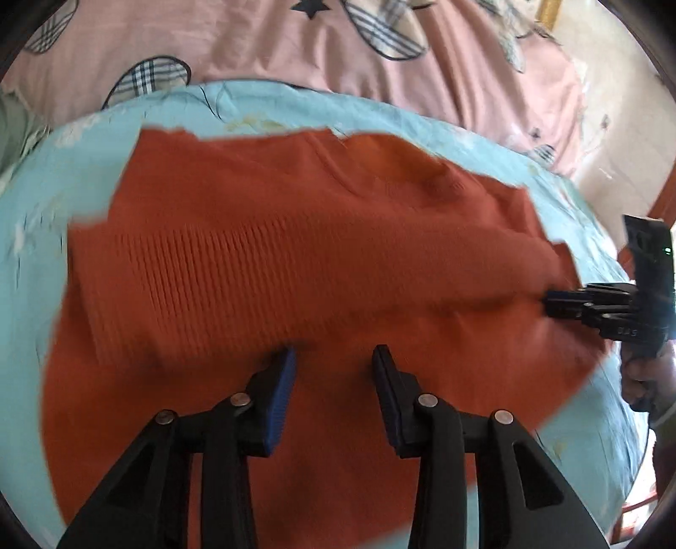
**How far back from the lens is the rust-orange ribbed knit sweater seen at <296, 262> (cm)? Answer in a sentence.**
Measured from the camera, the rust-orange ribbed knit sweater seen at <296, 262> is 12.1 cm away.

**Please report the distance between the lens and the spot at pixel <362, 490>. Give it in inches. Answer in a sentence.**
In this image, the depth of the spot at pixel <362, 490> is roughly 3.5 in.

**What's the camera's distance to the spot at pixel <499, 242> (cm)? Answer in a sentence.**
The camera sees the spot at pixel <499, 242> at a depth of 16.5 cm.

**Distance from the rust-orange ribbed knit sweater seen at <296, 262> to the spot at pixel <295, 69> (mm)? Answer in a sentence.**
The real-world distance between the spot at pixel <295, 69> and the rust-orange ribbed knit sweater seen at <296, 262> is approximately 297 mm.

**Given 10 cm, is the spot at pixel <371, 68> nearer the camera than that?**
no

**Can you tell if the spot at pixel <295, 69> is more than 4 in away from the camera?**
yes

